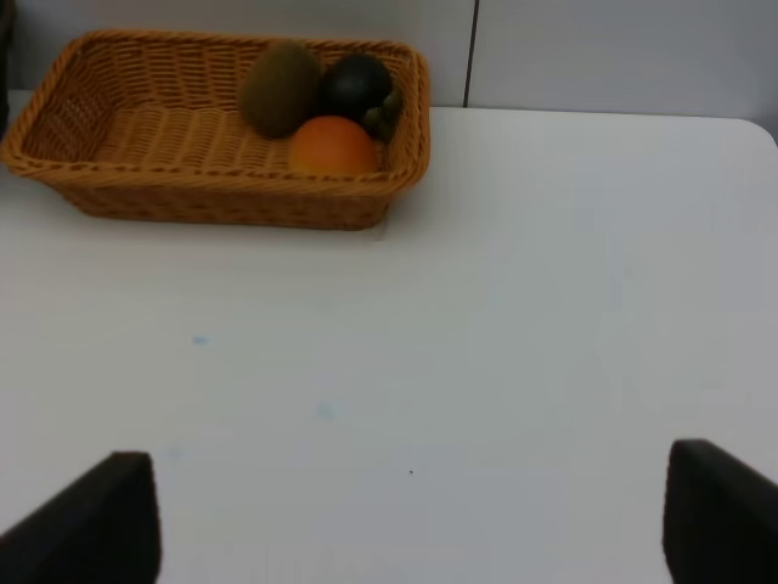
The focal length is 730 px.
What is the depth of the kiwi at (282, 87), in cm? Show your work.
True size ≈ 8.6 cm
Endpoints: (251, 126), (311, 53)
Size in pixels = √((311 - 251)² + (126 - 53)²) = 94 px
Distance = focal length × true size / size in pixels = 730 × 8.6 / 94 = 66.8 cm
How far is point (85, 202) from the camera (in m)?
0.595
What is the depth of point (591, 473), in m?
0.457
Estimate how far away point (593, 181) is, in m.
0.657
